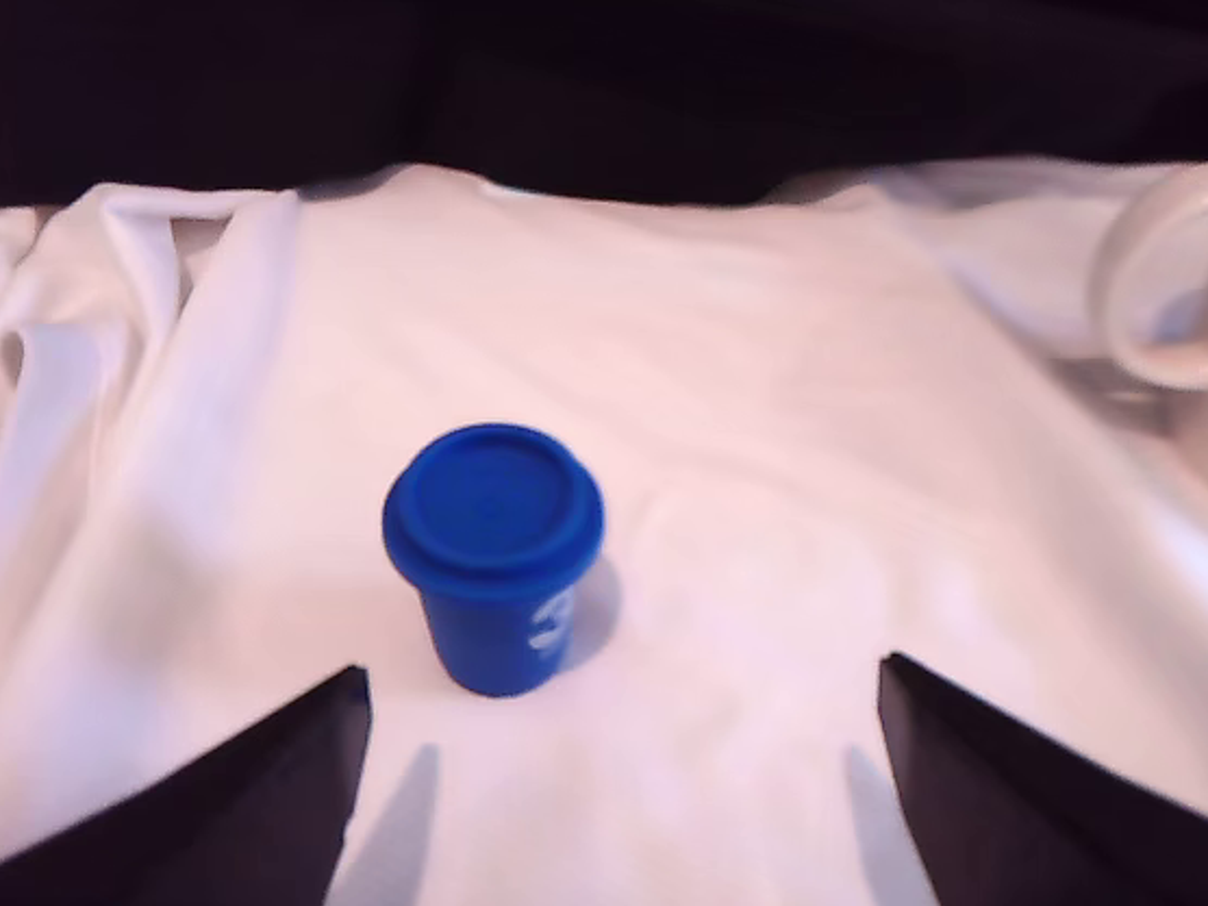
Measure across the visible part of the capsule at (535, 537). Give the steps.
Actual size ≈ 2.9 cm
Edge pixels: (420, 596), (603, 504)
Size in the image = √((603 - 420)² + (596 - 504)²) = 205 px
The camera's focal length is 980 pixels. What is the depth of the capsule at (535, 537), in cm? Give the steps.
Depth = focal length × actual size / size in the image = 980 × 2.9 / 205 = 13.9 cm
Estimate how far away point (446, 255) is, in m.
0.271
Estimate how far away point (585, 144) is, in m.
0.281
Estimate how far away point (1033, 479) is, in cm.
21.1
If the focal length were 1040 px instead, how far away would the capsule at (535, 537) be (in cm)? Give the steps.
Depth = focal length × actual size / size in the image = 1040 × 2.9 / 205 = 14.7 cm
